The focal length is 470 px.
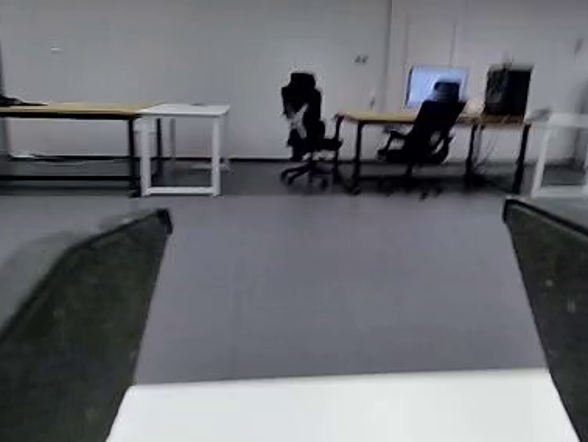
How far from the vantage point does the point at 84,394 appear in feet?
0.23

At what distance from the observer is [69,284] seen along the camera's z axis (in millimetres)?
67

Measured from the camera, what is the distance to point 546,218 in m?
0.08

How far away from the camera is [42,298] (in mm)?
62

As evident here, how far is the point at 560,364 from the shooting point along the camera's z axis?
0.254 ft

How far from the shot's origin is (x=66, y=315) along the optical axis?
0.216 feet

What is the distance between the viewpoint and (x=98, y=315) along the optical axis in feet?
0.24

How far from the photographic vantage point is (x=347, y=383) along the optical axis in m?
0.41
